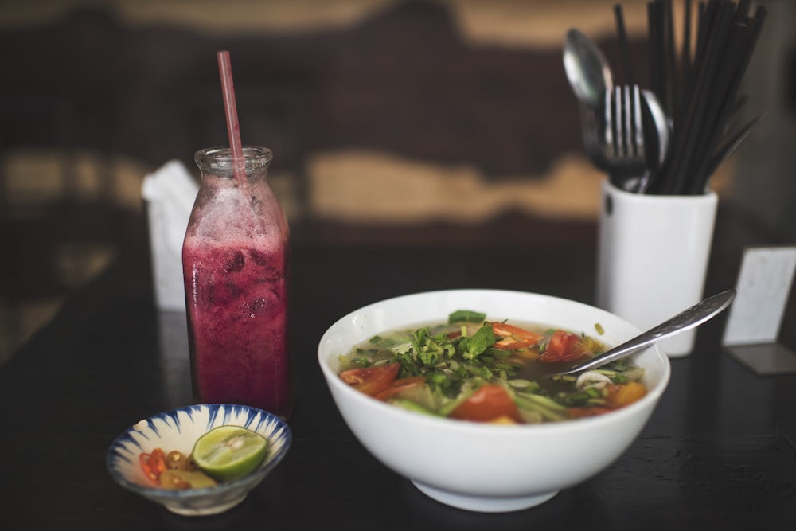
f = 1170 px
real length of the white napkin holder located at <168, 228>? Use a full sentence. The longest visible dimension of the white napkin holder located at <168, 228> is 11.5 centimetres.
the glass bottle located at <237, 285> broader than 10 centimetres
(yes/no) no
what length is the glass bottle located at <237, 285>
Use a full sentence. A ruler laid along the glass bottle located at <237, 285> would read about 15.2 centimetres.
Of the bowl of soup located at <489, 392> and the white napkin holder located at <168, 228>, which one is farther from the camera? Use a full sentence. Checking the white napkin holder located at <168, 228> against the bowl of soup located at <489, 392>, the farther from the camera turns out to be the white napkin holder.
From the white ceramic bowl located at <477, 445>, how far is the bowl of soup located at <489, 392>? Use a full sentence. The vector from the white ceramic bowl located at <477, 445> to the bowl of soup located at <489, 392> has a length of 5.0 centimetres.
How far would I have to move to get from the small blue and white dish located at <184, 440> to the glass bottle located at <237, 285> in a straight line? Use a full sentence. The Euclidean distance from the small blue and white dish located at <184, 440> to the glass bottle located at <237, 285> measures 9.7 centimetres.
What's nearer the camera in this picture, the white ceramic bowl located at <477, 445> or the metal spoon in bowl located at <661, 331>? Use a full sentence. In the depth comparison of the white ceramic bowl located at <477, 445> and the metal spoon in bowl located at <661, 331>, the closer one is the white ceramic bowl.
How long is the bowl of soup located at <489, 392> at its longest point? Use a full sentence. Judging from the image, the bowl of soup located at <489, 392> is about 18.3 centimetres long.
